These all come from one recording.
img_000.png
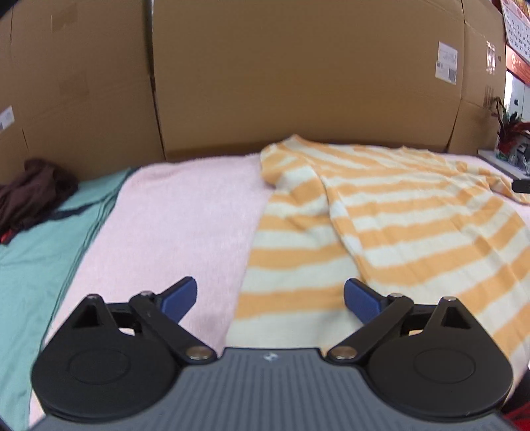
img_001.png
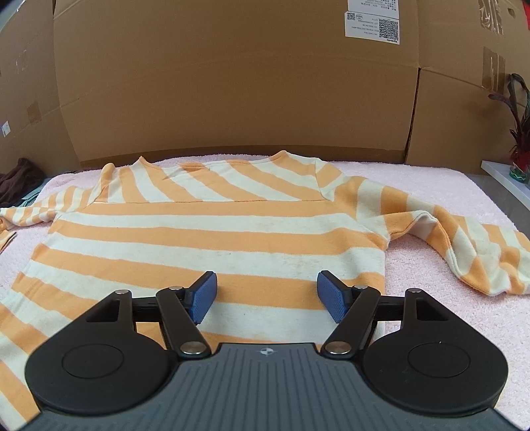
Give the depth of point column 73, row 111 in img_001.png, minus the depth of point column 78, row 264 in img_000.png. 13.7 centimeters
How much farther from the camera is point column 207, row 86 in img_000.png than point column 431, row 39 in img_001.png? 14.0 centimeters
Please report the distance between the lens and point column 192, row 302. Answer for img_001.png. 9.4 centimeters
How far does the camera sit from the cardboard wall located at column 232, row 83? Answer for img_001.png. 30.5 centimeters
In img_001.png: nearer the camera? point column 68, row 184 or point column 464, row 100 Point column 464, row 100
